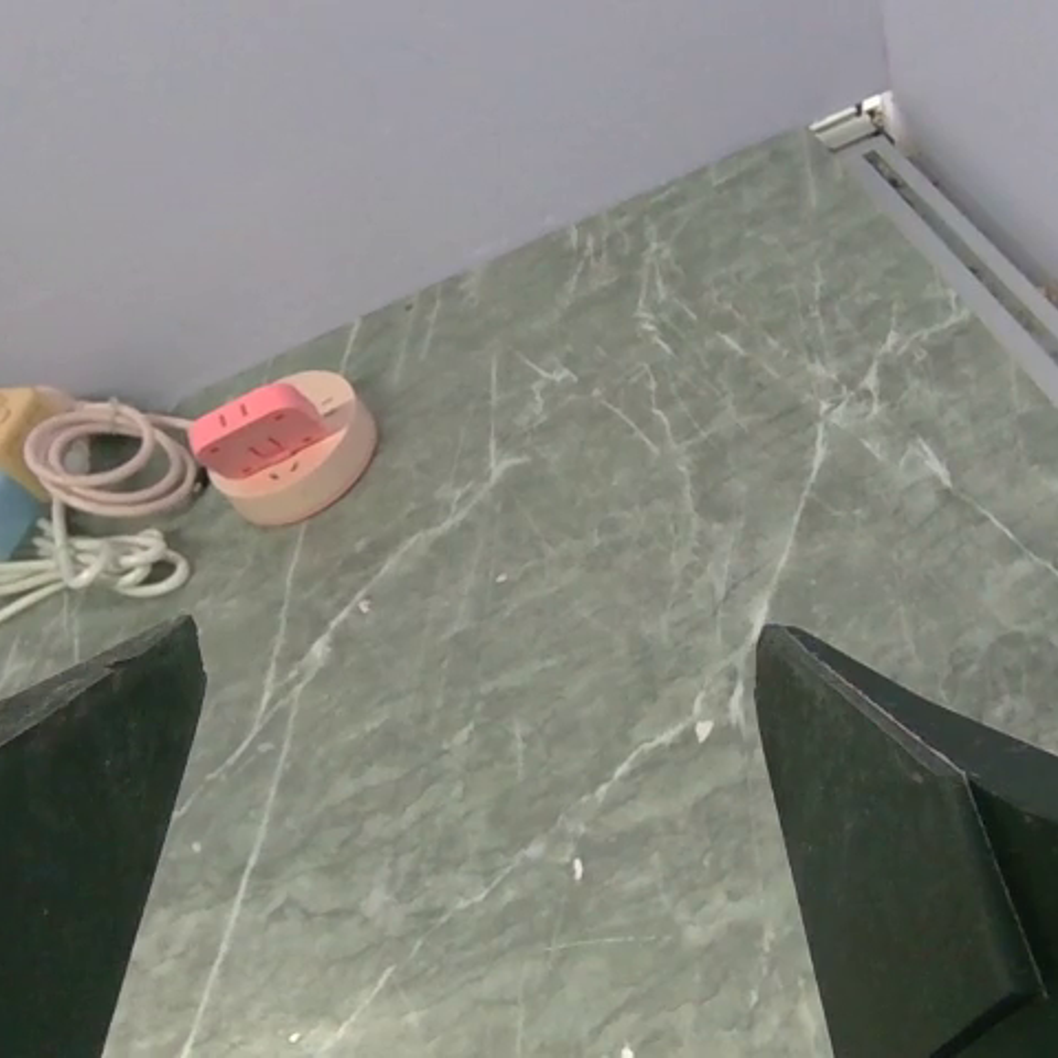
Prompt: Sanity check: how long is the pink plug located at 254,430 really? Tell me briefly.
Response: 2.7 inches or so.

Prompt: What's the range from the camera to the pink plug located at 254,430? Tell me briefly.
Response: Looks like 20.4 inches.

